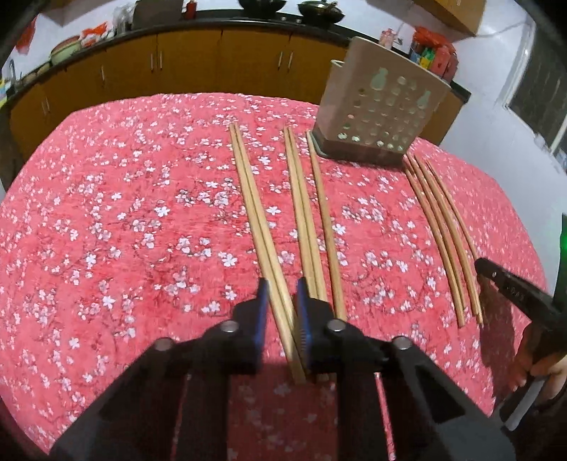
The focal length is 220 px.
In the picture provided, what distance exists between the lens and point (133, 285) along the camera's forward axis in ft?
0.382

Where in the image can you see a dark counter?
[212,23]

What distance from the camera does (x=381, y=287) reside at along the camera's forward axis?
0.498ft

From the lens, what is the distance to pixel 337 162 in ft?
0.770

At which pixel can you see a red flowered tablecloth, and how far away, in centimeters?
[106, 230], 13.1 centimeters

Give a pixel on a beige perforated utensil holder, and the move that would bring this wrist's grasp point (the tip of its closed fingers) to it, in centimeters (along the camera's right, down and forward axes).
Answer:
[382, 106], offset (10.4, -16.4, 5.0)

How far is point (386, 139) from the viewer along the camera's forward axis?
0.730 feet

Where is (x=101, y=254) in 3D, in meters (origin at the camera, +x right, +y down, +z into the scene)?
(-0.136, 0.017, 0.121)

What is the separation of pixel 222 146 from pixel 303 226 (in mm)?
127

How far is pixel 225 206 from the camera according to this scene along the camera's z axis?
16.8cm

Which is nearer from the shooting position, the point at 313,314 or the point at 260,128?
the point at 313,314

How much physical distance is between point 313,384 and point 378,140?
24.9cm

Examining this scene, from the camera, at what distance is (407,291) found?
0.154 meters

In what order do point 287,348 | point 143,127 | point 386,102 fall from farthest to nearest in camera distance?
point 143,127 → point 386,102 → point 287,348

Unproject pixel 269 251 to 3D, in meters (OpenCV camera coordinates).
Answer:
(-0.009, 0.014, 0.148)

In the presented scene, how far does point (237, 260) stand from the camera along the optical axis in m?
0.144

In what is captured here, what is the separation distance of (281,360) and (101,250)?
0.492 ft

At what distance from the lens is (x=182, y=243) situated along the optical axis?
0.466 feet

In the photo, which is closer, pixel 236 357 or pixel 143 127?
pixel 236 357

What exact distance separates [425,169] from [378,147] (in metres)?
0.120
